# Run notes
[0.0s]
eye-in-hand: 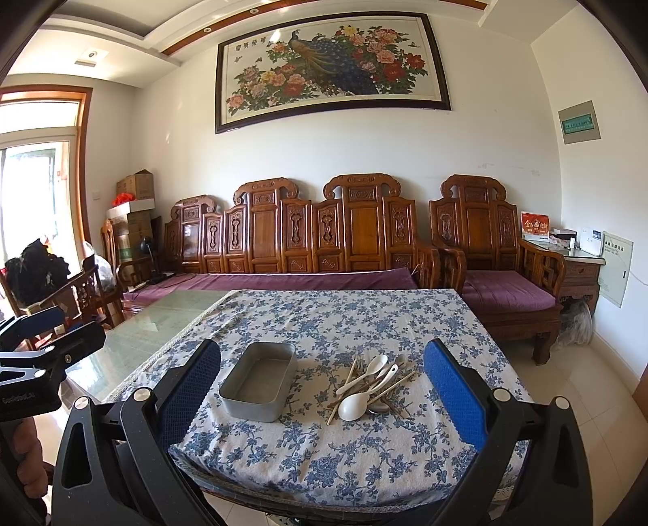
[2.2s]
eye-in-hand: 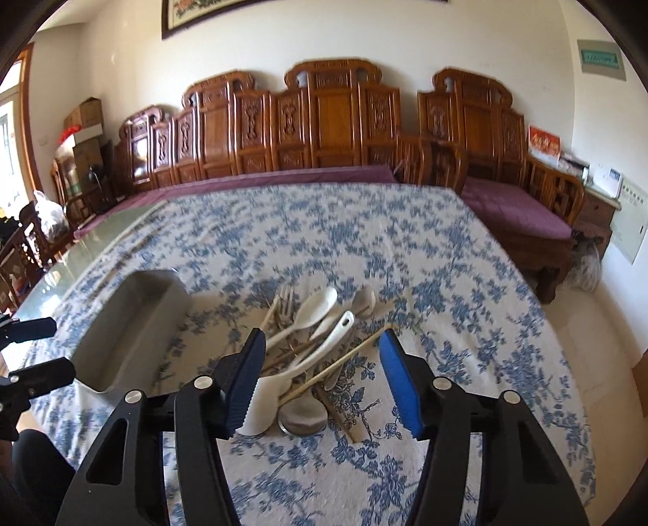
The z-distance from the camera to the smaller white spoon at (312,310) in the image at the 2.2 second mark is 12.0in.
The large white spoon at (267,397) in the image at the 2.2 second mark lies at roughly 7.9in from the camera.
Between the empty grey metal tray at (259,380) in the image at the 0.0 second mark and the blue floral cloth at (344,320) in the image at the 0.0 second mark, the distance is 14.0in.
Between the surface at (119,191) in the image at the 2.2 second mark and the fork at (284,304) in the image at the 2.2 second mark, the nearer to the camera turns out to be the fork at (284,304) in the image at the 2.2 second mark.
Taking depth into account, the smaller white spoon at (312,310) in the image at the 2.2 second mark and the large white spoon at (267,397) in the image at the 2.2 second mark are 5.1in apart.
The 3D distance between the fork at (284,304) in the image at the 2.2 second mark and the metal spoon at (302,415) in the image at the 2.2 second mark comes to 6.3in.
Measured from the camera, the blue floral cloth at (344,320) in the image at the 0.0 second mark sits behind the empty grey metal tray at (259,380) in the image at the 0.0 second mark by 10.4in.
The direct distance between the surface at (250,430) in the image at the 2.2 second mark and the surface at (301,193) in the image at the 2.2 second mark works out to 23.4in.
